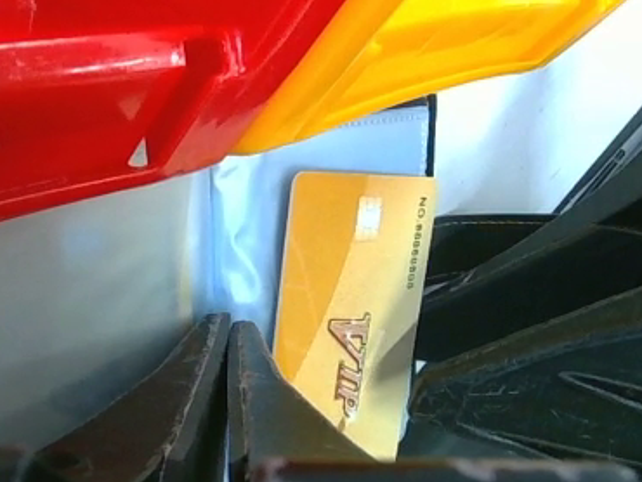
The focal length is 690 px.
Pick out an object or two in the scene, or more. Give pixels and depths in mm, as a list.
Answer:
- card holder (47, 333): 120 mm
- gold VIP card (351, 299): 174 mm

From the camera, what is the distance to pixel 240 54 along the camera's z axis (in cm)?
8.2

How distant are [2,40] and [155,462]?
4.6 centimetres

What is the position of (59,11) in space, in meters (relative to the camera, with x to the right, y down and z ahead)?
(-0.041, -0.036, 0.103)

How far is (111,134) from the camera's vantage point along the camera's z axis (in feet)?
0.27

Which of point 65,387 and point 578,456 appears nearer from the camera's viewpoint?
point 65,387

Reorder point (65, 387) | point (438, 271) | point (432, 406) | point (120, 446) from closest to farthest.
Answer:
point (120, 446) < point (65, 387) < point (432, 406) < point (438, 271)

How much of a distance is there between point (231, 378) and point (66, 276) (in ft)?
0.13

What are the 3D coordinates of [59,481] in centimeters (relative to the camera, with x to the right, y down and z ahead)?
(-1.4, 1.3, 3.6)

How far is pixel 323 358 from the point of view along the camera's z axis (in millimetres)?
173

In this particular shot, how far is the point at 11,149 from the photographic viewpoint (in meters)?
0.07

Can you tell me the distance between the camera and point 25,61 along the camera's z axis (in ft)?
0.21

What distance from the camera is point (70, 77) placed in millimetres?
69

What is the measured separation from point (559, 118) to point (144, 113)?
23.2 cm

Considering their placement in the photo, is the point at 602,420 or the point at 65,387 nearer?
the point at 65,387

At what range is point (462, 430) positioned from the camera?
0.17 metres

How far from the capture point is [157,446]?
0.252 feet

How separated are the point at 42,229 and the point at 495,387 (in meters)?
0.11
